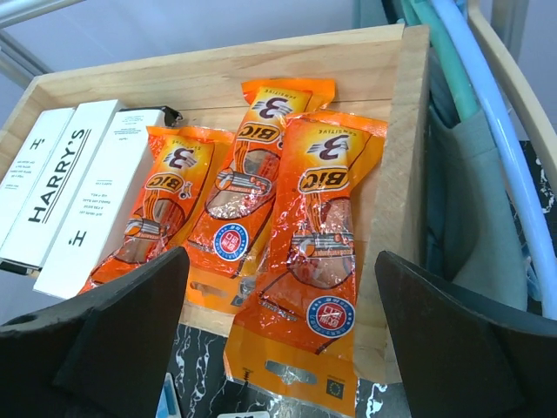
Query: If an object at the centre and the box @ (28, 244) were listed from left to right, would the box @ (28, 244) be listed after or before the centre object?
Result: before
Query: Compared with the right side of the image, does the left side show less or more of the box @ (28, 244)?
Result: more
